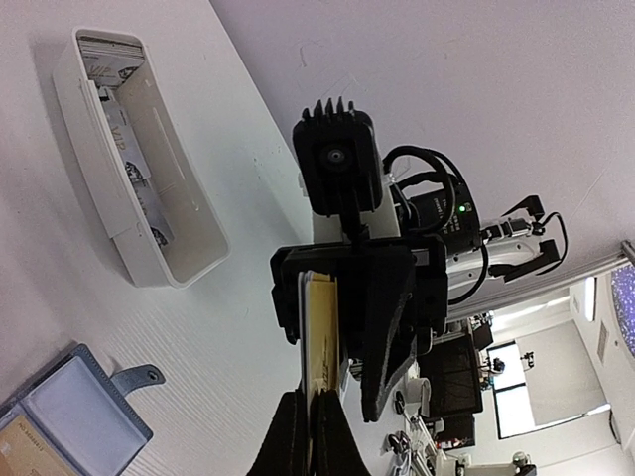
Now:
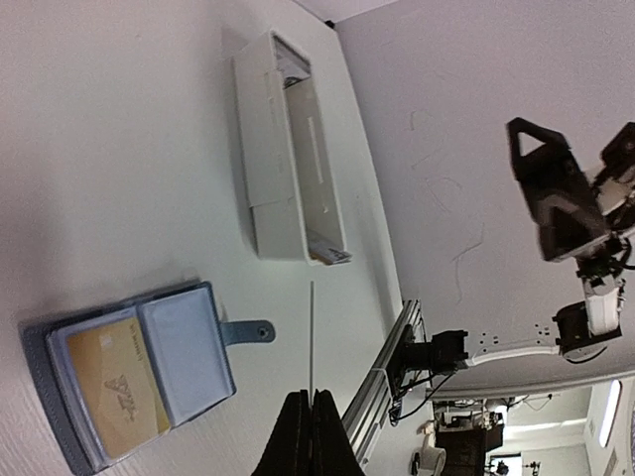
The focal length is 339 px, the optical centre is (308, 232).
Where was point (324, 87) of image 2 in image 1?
[189, 53]
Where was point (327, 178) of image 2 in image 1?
[188, 172]
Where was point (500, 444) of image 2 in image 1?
[491, 341]
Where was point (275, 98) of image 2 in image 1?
[93, 113]
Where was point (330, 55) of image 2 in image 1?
[194, 12]
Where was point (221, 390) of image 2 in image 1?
[134, 442]
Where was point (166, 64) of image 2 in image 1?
out of view
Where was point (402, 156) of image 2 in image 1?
[301, 96]
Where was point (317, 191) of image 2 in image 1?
[183, 189]
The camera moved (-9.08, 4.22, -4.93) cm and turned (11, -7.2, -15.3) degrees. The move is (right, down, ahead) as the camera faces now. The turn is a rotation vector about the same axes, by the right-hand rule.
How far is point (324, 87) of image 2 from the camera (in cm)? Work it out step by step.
In image 1: (189, 53)
Lens distortion: too large to triangulate
Depth by eye ≈ 59.7 cm
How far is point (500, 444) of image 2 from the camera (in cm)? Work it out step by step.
In image 1: (491, 341)
Lens distortion: too large to triangulate
Depth by eye ≈ 232.7 cm
